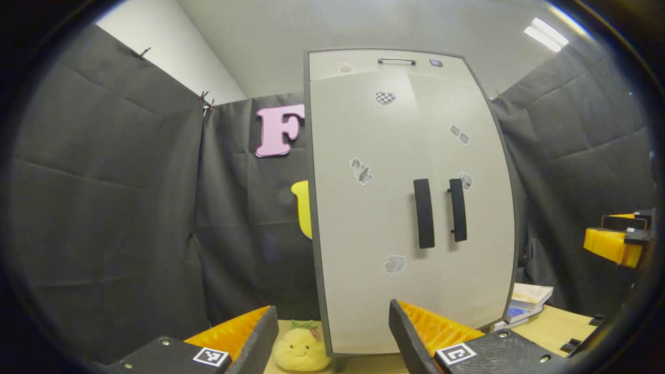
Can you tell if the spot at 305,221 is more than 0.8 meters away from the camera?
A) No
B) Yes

B)

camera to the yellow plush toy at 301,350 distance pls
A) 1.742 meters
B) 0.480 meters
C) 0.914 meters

B)

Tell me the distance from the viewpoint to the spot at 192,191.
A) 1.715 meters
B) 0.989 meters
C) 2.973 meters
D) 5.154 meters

B)

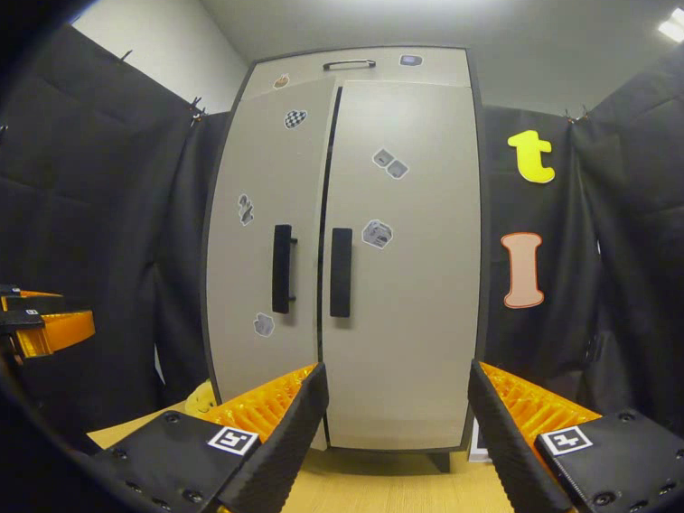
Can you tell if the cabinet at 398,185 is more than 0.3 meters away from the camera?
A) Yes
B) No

A)

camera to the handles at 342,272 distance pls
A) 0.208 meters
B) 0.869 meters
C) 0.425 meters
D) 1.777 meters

C)

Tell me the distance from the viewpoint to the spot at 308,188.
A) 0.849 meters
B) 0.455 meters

B)

